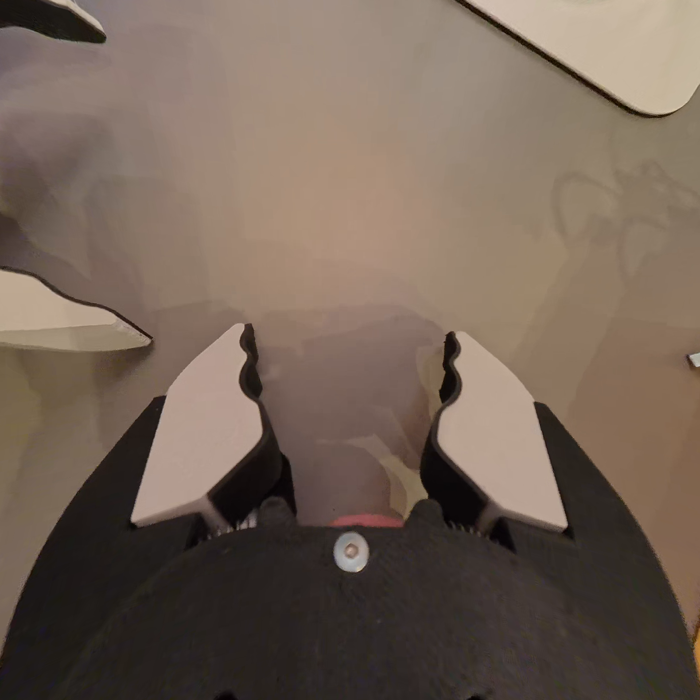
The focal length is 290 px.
Prompt: I'm trying to tell which is farther from the camera, the spot at (x=532, y=451) or the spot at (x=500, y=292). Answer in a sentence.
Response: Between the spot at (x=532, y=451) and the spot at (x=500, y=292), the greater distance from the camera belongs to the spot at (x=500, y=292).

Prompt: Compared with the spot at (x=233, y=518), is the spot at (x=676, y=618) farther from the camera? Answer yes or no.
Response: no

Prompt: What's the depth of the spot at (x=82, y=146) in this frame? Answer in a sentence.
Response: The spot at (x=82, y=146) has a depth from the camera of 15.3cm.

